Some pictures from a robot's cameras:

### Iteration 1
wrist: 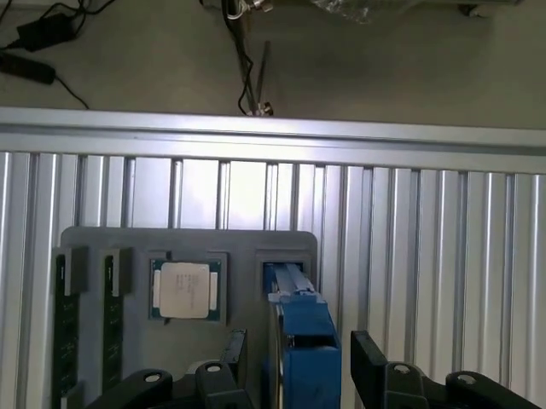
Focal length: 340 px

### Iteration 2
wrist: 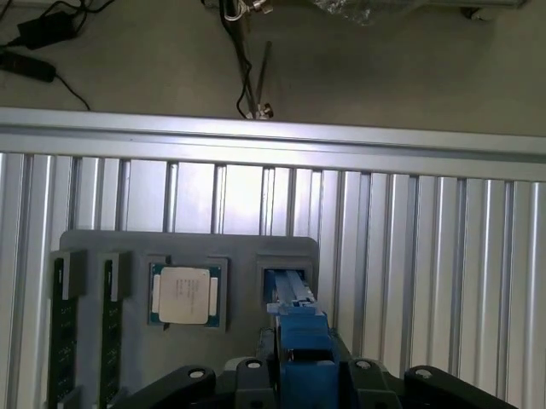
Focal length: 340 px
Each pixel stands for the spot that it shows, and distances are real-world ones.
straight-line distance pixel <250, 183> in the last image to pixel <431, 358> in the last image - 8 in.
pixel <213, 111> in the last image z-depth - 44 in.
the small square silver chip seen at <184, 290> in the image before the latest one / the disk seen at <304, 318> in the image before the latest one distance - 6 in.
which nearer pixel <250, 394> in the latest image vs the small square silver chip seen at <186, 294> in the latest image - Pixel <250, 394> in the latest image.
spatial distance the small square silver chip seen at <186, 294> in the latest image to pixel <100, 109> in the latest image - 43 in.
